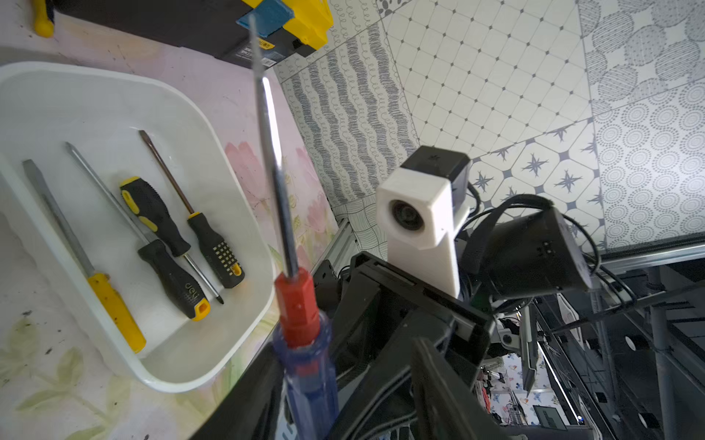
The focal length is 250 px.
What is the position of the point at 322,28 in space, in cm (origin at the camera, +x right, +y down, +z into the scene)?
(-4.6, -31.3, 44.2)

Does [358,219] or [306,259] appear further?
[358,219]

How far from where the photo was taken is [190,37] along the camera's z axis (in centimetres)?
33.7

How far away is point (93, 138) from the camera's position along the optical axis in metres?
0.231

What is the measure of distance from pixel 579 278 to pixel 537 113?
20.75 inches

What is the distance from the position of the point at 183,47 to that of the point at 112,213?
258mm

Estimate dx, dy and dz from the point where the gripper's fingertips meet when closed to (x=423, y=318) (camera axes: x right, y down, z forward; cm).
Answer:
(4.3, 0.5, 4.5)

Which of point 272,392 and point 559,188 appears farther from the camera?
point 559,188

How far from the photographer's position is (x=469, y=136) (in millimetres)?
595

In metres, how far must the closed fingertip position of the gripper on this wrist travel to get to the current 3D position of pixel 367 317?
0.062

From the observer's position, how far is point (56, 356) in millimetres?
179

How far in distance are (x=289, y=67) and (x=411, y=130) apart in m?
0.360

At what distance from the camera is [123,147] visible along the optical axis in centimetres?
25.2

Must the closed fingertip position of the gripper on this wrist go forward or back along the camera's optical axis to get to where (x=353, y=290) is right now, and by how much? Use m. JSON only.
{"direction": "forward", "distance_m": 0.065}

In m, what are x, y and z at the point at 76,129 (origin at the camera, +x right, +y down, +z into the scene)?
(-0.243, -0.071, 0.221)

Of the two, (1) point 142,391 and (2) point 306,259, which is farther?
(2) point 306,259

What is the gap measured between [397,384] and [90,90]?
304 mm

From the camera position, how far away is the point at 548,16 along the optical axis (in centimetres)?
48.4

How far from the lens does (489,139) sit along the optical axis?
585 mm

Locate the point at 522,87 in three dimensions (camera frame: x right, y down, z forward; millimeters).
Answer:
(379, -257, 534)

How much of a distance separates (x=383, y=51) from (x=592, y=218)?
2.046ft

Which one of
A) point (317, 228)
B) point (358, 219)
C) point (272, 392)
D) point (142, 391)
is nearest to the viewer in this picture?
point (272, 392)

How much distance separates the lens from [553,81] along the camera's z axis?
516mm

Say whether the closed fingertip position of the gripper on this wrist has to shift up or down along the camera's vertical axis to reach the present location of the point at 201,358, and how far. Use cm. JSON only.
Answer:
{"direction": "down", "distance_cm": 7.4}

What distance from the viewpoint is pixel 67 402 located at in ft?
0.584

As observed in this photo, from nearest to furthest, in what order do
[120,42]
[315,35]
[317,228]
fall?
[120,42], [315,35], [317,228]

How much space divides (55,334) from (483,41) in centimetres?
74.7
